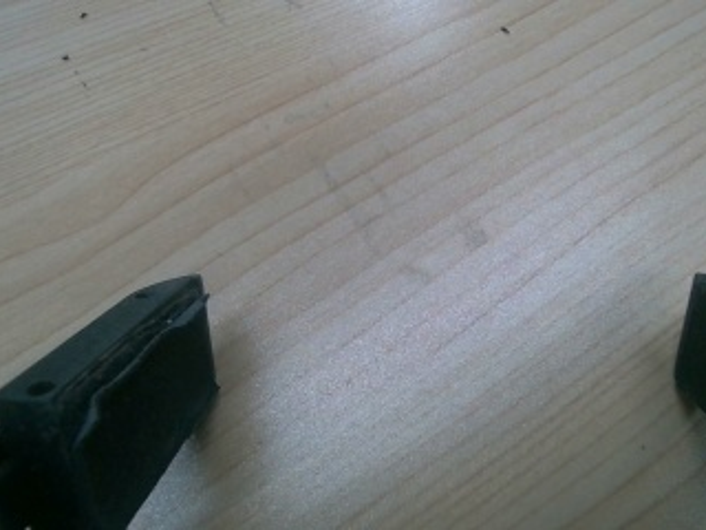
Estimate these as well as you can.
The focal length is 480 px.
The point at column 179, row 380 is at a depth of 3.1 in.
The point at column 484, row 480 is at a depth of 3.5 in.
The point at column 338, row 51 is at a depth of 5.4 in.
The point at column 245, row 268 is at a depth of 4.4 in.
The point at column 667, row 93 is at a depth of 4.8 in.
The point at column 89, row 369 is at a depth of 2.5 in.
